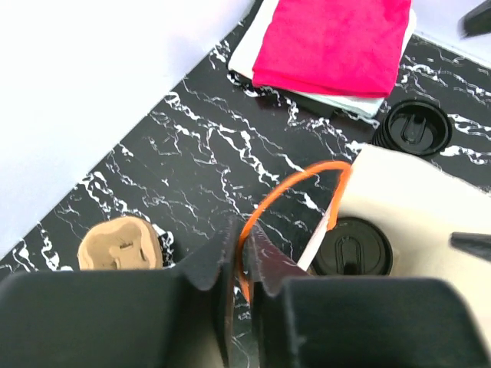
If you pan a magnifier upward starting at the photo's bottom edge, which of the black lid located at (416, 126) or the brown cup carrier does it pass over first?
The brown cup carrier.

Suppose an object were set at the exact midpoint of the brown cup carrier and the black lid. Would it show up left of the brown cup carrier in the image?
No.

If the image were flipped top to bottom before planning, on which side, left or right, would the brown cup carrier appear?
Left.

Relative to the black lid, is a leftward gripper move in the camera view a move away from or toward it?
Away from.

